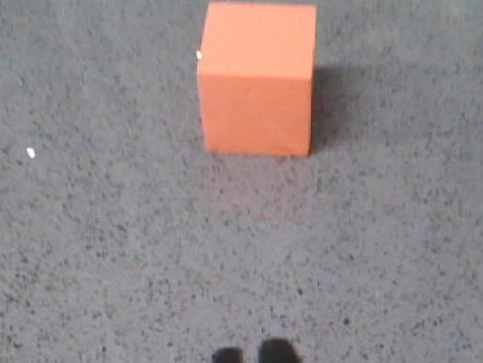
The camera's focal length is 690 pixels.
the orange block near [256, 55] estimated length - 3 in
